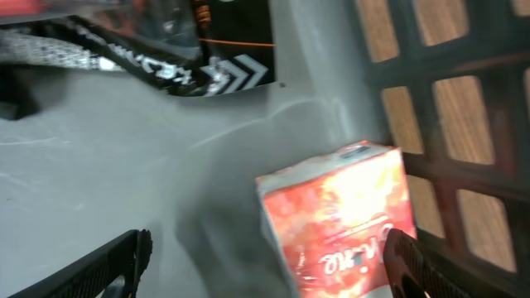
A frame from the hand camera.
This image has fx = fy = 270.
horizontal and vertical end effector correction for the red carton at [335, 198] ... Right: 0.026 m / up: 0.015 m
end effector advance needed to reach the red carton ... 0.007 m
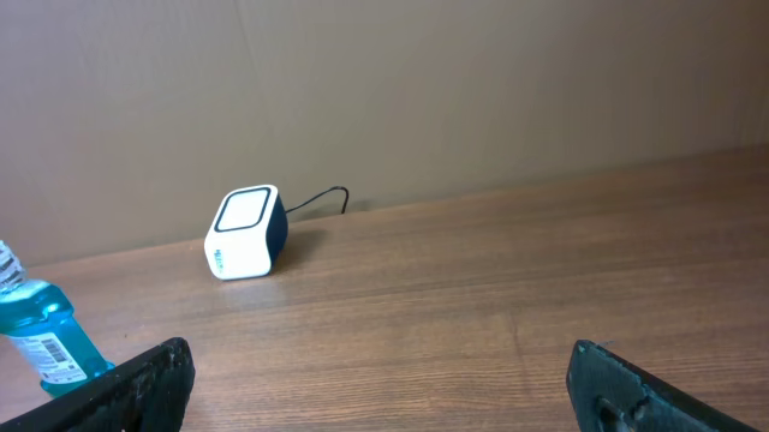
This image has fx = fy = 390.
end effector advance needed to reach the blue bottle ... 0.172 m
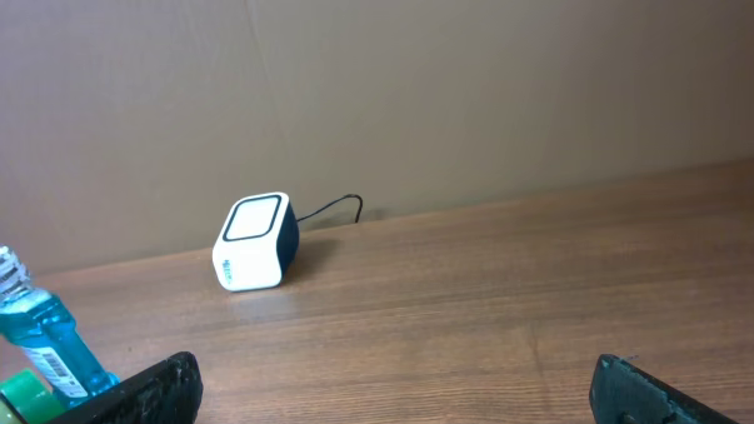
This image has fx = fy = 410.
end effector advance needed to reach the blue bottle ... 0.173 m
